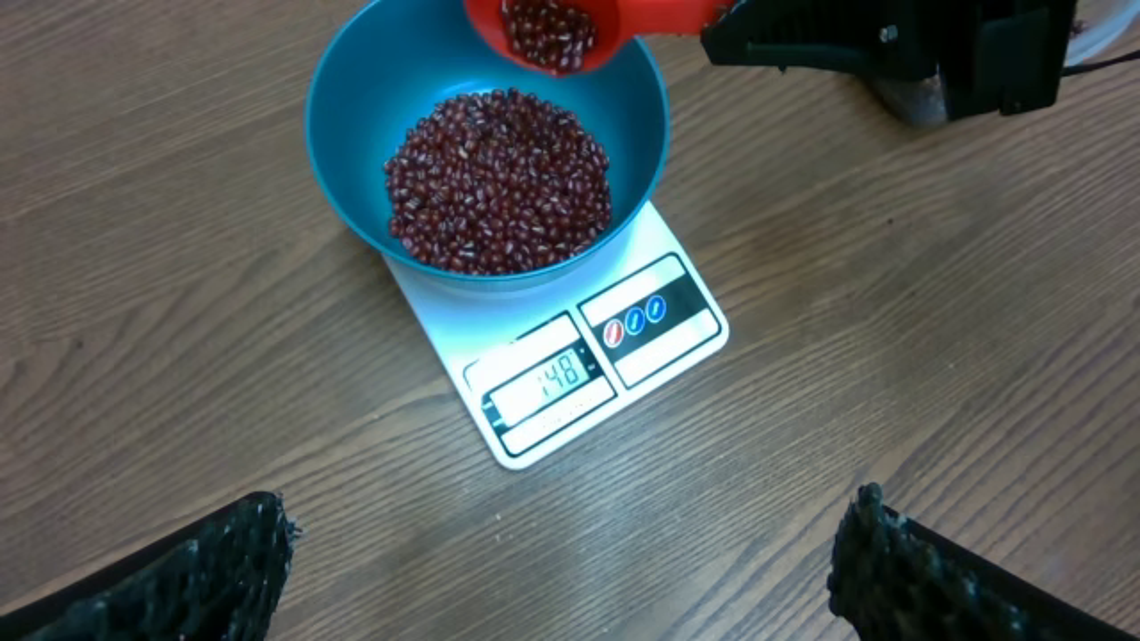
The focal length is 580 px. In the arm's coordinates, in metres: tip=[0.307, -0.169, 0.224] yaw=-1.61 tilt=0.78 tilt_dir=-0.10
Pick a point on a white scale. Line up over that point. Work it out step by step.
White scale: at (556, 349)
Going straight down, the gripper lands at: (541, 517)
Offset right in the image ≈ 0.006 m
Offset up in the image ≈ 0.088 m
Image right, in the arm's axes = (cos(yaw), sin(yaw)) = (cos(-1.61), sin(-1.61)) = (-0.039, -0.999)
Image up, in the arm's axes = (-sin(yaw), cos(yaw)) = (0.999, -0.039)
Move = offset right × image right + offset up × image up = 0.006 × (-0.039, -0.999) + 0.088 × (0.999, -0.039) = (0.088, -0.009) m
Target = tip + move = (0.307, -0.169) + (0.088, -0.009) = (0.395, -0.178) m
Distance to move = √(0.088² + (-0.009)²) = 0.088 m
Lined up already (within 0.02 m)? 0.088 ≥ 0.02, so no
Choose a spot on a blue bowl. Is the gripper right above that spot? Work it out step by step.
Blue bowl: at (405, 59)
Going straight down, the gripper lands at: (541, 517)
Offset right in the image ≈ -0.081 m
Offset up in the image ≈ 0.233 m
Image right, in the arm's axes = (cos(yaw), sin(yaw)) = (cos(-1.61), sin(-1.61)) = (-0.039, -0.999)
Image up, in the arm's axes = (-sin(yaw), cos(yaw)) = (0.999, -0.039)
Move = offset right × image right + offset up × image up = -0.081 × (-0.039, -0.999) + 0.233 × (0.999, -0.039) = (0.236, 0.072) m
Target = tip + move = (0.307, -0.169) + (0.236, 0.072) = (0.543, -0.097) m
Distance to move = √(0.236² + 0.072²) = 0.247 m
Lined up (within 0.02 m)? 0.247 ≥ 0.02, so no
